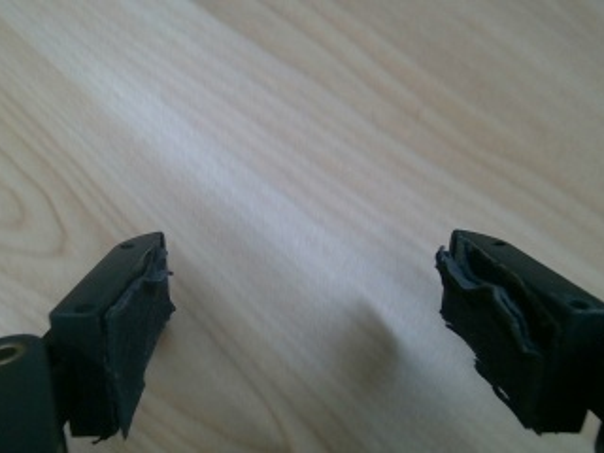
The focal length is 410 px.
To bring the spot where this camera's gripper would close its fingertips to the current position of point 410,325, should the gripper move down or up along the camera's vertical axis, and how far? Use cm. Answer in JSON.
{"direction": "down", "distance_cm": 2.0}

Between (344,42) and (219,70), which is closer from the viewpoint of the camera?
(219,70)

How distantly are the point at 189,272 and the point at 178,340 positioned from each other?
0.02 meters

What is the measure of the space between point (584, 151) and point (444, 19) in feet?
0.26

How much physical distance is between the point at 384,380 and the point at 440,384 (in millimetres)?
17

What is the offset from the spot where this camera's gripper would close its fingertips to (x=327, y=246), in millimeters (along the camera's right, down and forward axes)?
(7, -3, 12)

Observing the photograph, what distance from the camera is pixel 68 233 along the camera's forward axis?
106 mm

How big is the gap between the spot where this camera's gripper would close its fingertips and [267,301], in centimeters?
1.6

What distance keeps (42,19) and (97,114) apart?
0.04 m

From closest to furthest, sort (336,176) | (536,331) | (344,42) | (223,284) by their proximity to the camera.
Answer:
(536,331)
(223,284)
(336,176)
(344,42)

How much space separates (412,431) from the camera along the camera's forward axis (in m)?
0.11

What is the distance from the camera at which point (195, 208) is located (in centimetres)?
11.9

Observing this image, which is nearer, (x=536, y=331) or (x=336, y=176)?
(x=536, y=331)

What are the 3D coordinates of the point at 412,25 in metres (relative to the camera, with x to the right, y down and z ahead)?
(0.046, -0.085, 0.176)

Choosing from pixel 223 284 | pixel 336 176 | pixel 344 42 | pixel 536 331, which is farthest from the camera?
pixel 344 42

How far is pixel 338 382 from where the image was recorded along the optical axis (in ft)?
0.36

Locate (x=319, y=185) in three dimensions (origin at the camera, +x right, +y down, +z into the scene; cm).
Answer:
(0.5, -1.3, 13.3)

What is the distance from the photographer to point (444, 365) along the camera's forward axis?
11.9cm

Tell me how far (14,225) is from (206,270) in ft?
0.17

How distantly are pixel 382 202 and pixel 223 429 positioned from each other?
3.23 inches

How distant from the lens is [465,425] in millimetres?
114

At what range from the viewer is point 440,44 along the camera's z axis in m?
0.17

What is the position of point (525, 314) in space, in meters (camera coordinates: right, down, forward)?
(0.040, 0.016, 0.076)

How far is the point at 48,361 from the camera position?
57mm

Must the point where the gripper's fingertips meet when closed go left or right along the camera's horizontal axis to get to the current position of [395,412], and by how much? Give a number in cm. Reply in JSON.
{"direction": "right", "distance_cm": 2.4}

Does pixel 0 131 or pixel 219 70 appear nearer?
pixel 0 131

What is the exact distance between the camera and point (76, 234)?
10.7 centimetres
